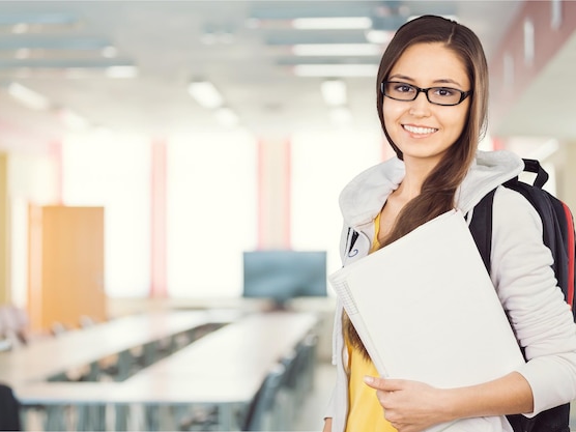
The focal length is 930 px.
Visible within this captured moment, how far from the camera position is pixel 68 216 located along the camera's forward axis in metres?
13.8

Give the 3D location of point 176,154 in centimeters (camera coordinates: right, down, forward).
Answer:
(-171, -94, 1422)

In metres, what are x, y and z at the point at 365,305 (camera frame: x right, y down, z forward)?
(0.12, 0.13, 1.40)

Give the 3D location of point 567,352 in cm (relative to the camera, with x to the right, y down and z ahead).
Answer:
(40, 20, 134)

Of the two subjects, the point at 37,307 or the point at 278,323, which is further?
the point at 37,307

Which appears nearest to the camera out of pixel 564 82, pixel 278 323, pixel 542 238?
pixel 542 238

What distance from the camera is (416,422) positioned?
1.36 m

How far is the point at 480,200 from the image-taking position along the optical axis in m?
1.39

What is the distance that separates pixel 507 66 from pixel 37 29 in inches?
142

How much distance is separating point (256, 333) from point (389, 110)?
7698 mm

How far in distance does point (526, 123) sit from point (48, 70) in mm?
4160

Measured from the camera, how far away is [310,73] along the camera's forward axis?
8.64m

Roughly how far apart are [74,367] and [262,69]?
11.5 ft

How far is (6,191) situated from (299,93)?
5073mm

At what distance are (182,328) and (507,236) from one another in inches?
342

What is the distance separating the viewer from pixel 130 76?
29.0 ft

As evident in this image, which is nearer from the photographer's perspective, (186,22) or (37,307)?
(186,22)

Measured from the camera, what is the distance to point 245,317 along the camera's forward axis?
11593 millimetres

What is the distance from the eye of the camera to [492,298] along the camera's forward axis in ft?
4.46

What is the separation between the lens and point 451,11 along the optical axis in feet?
20.9

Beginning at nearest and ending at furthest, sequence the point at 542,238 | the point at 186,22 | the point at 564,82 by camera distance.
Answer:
the point at 542,238 < the point at 564,82 < the point at 186,22

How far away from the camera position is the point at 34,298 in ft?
45.5

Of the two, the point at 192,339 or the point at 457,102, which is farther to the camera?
the point at 192,339
